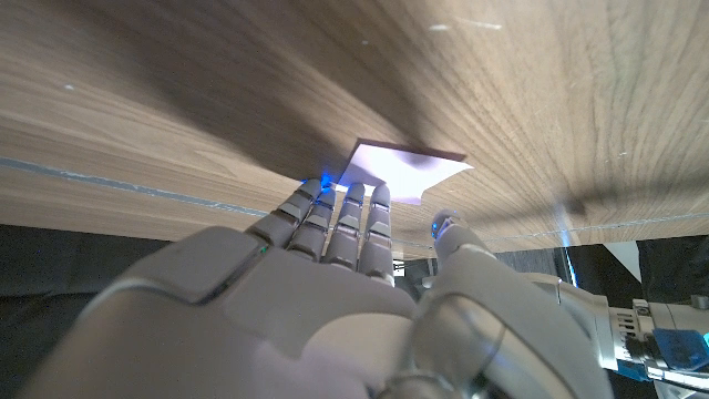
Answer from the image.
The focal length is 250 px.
So how far away from us is point (531, 44) in this picture?
[a] 223 mm
[b] 361 mm
[c] 138 mm
[d] 85 mm
Answer: [d] 85 mm
I'd like the distance from the camera to point (343, 126).
[a] 230 mm
[b] 413 mm
[c] 128 mm
Answer: [c] 128 mm
distance from point (404, 78) to point (408, 249)?
[a] 404 mm
[b] 601 mm
[c] 1329 mm
[d] 894 mm
Answer: [a] 404 mm
Which has the lower depth value, point (404, 78) or point (121, 120)?
[a] point (404, 78)
[b] point (121, 120)
Answer: [a] point (404, 78)
Based on this photo, what's the distance between point (531, 44) and point (121, 120)?
[a] 183 mm
[b] 112 mm
Answer: [a] 183 mm
Ranking point (408, 249) and point (171, 75) by distance from the camera, which comes out farther?
[a] point (408, 249)
[b] point (171, 75)
Answer: [a] point (408, 249)
How far is point (325, 176) from me, looking through this camera?
[a] 293 mm
[b] 176 mm
[c] 105 mm
[d] 489 mm
Answer: [b] 176 mm
Measure point (343, 126) to point (325, 176), straight line.
[a] 54 mm
[b] 27 mm
Answer: [a] 54 mm
